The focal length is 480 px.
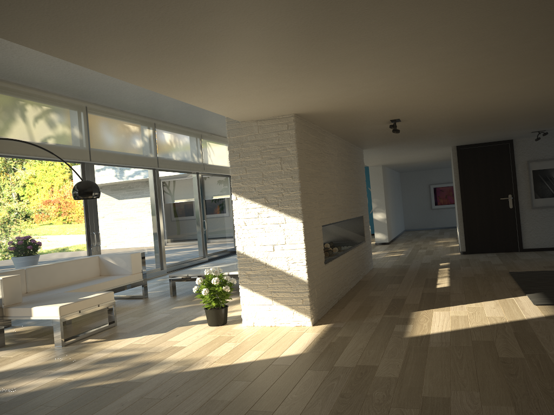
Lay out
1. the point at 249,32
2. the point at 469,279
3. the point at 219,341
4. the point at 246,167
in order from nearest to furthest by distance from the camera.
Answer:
1. the point at 249,32
2. the point at 219,341
3. the point at 246,167
4. the point at 469,279

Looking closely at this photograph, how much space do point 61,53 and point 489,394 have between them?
9.33 feet

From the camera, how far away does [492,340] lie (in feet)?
11.6

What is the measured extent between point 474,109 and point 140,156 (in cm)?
600

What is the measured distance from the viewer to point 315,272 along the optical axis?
4.60 meters

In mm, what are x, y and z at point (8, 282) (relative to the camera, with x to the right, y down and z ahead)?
(-2626, 794, 4699)

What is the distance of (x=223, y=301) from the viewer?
4.71m

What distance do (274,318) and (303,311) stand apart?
30 cm

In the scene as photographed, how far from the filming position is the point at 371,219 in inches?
600

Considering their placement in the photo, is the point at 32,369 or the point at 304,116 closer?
the point at 32,369

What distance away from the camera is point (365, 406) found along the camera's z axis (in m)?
2.57

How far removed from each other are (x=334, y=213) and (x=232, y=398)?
308 centimetres

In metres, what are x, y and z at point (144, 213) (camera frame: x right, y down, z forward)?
(-2.47, 0.23, 8.93)

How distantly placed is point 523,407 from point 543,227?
666cm

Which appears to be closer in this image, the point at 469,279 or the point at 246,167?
the point at 246,167

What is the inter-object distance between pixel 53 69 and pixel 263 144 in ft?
10.6

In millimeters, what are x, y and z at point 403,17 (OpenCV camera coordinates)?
(604, -876, 2284)

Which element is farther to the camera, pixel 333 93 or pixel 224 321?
pixel 224 321

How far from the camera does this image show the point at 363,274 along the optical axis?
6977 millimetres

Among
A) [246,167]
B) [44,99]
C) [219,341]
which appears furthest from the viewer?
[44,99]

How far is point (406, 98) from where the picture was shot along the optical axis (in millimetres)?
4125

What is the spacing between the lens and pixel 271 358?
3.53 metres

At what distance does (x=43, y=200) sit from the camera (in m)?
6.74
